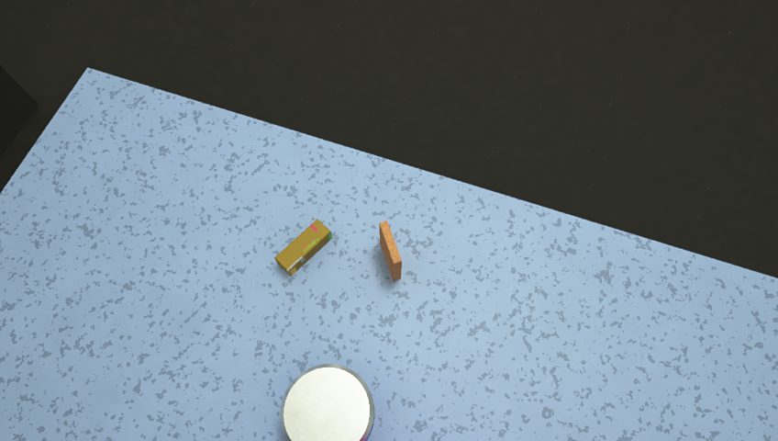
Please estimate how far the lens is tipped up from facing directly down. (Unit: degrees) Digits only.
23

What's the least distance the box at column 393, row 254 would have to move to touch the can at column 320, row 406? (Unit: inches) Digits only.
4.0

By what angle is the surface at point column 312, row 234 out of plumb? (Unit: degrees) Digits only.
90

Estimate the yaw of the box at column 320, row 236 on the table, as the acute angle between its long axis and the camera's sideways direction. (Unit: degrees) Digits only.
46

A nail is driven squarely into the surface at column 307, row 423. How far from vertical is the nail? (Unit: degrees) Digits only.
0

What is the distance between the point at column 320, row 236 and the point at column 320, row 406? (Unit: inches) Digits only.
6.7

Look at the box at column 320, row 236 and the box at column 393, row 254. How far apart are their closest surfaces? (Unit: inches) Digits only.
2.0

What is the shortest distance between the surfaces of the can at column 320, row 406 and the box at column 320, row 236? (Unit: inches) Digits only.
4.0

